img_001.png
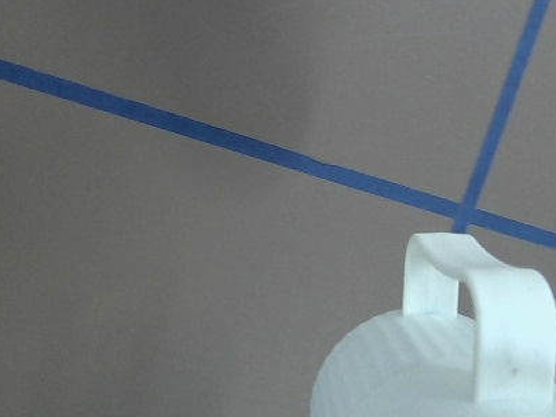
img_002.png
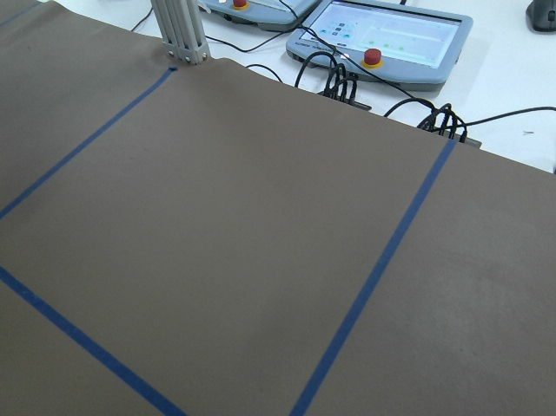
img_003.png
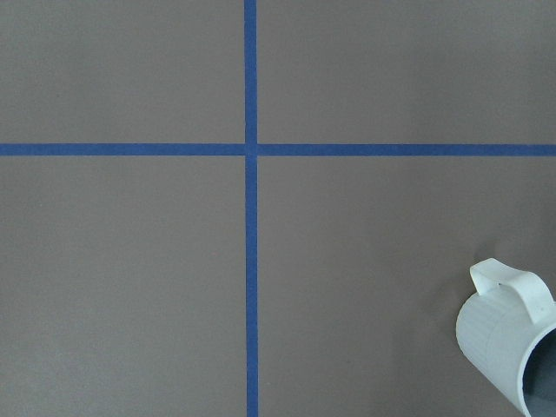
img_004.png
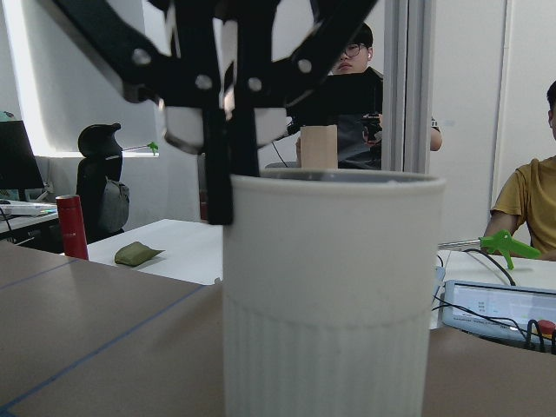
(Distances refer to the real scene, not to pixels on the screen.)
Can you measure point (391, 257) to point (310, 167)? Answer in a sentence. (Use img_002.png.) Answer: The distance from point (391, 257) to point (310, 167) is 5.7 inches.
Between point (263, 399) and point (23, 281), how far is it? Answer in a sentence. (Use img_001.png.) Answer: The distance separating point (23, 281) and point (263, 399) is roughly 6.1 inches.
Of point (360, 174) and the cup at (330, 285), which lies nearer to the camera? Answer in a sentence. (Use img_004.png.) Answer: Looking at point (360, 174) and the cup at (330, 285), the camera sits closer to the cup at (330, 285).
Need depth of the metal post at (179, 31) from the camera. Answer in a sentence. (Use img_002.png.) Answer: Seen from the camera, the metal post at (179, 31) lies at a depth of 22.4 inches.
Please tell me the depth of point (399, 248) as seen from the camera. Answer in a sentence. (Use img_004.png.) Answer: Point (399, 248) has a depth from the camera of 4.6 inches.
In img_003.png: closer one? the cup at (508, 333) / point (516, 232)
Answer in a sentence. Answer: The nearer to the camera, of the cup at (508, 333) and point (516, 232), is the cup at (508, 333).
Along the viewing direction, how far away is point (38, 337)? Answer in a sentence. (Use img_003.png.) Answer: Point (38, 337) has a depth from the camera of 13.6 inches.
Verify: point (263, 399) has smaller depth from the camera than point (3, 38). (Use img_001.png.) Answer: nope
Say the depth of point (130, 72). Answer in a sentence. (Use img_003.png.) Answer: The camera is separated from point (130, 72) by 13.0 inches.
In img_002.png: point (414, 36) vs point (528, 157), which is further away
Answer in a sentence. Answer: Comparing point (414, 36) with point (528, 157), the object at greater depth is point (414, 36).
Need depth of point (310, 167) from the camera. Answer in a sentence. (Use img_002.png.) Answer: From the lens, point (310, 167) is about 18.5 inches away.
